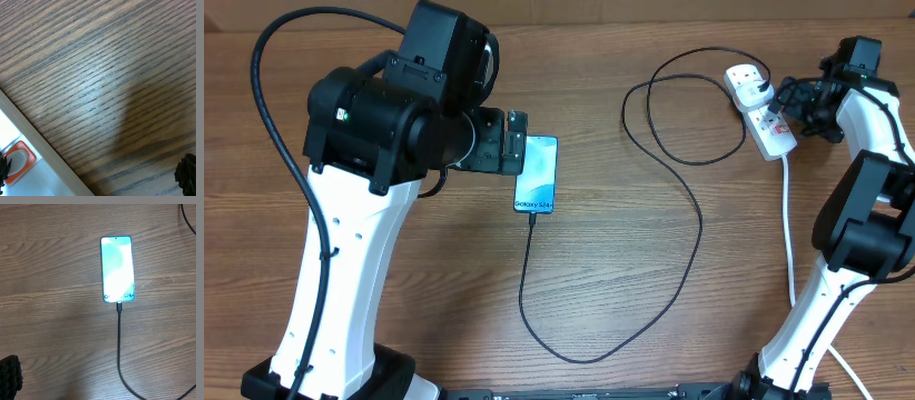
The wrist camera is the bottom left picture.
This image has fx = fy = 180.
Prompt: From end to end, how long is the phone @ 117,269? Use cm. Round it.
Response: roughly 16 cm

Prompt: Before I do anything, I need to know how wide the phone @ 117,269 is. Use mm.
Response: roughly 75 mm

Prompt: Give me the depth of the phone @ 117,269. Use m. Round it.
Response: roughly 0.43 m

